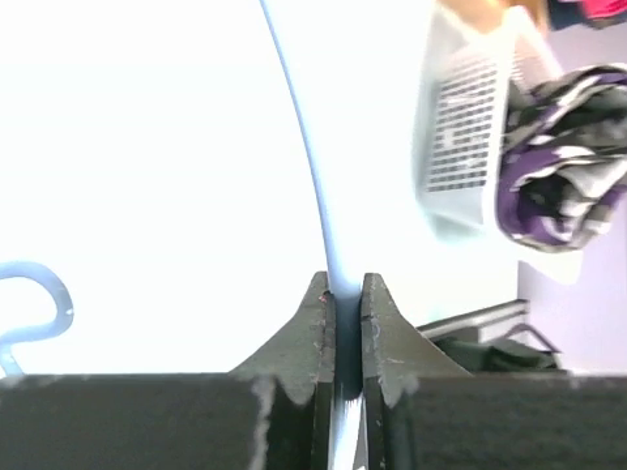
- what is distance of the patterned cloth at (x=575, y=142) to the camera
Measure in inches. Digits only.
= 19.9
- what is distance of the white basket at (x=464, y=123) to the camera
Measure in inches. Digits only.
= 21.7
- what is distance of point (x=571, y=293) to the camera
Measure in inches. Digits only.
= 32.3
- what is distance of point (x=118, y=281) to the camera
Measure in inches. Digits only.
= 12.9
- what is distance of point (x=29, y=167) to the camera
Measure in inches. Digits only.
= 11.3
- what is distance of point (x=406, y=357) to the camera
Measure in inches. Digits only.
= 3.3
